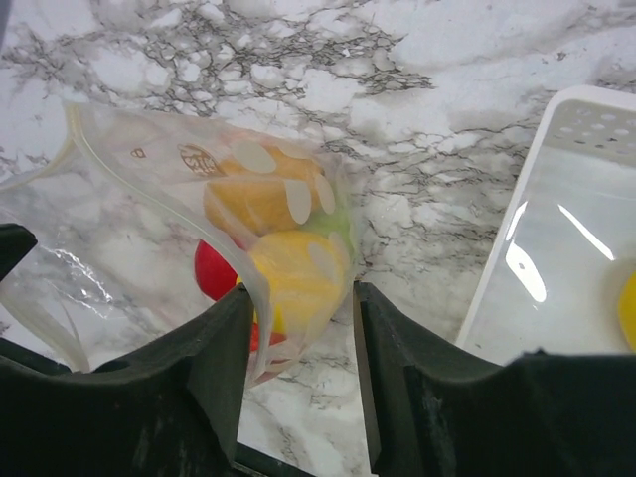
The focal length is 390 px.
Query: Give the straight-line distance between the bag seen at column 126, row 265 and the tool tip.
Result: 35.5 cm.
